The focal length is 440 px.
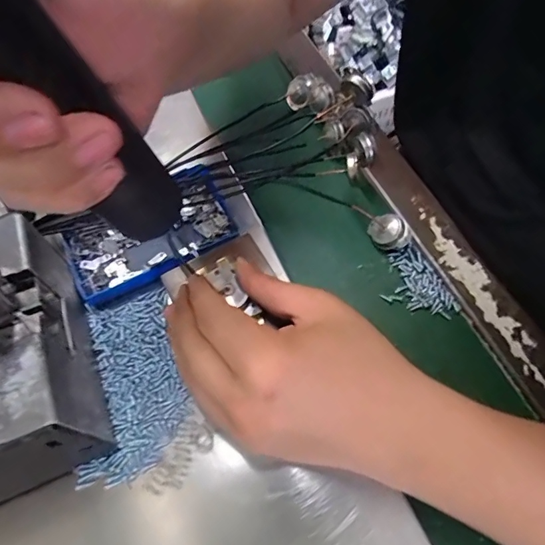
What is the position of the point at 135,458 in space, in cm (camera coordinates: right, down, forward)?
(-7.8, 10.6, 24.8)

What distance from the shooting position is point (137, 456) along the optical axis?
248mm

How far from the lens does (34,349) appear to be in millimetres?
199

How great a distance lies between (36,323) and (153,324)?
0.083 meters

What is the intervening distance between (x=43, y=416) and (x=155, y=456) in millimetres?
83

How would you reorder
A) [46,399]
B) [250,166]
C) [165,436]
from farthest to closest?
[250,166]
[165,436]
[46,399]

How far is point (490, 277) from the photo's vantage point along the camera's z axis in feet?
1.025

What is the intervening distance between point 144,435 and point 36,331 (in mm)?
89

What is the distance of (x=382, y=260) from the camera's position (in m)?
0.326

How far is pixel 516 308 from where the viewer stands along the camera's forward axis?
301 mm

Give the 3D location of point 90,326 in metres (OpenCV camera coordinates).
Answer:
(-0.118, 0.035, 0.283)

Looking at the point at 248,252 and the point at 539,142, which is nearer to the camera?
the point at 248,252

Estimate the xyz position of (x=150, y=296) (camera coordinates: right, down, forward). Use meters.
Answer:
(-0.083, 0.016, 0.297)

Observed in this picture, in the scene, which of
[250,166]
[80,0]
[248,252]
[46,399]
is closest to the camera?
[80,0]

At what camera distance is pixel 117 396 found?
0.261m

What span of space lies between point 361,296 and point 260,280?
0.335 ft

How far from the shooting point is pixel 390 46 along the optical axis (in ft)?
3.410

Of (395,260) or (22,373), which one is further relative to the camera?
(395,260)

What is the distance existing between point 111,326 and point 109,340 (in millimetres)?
11

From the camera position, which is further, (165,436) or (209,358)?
(165,436)

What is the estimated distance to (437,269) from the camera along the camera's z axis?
31.9 cm

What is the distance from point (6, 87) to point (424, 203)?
30.4 cm

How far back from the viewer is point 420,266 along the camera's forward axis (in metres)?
0.321
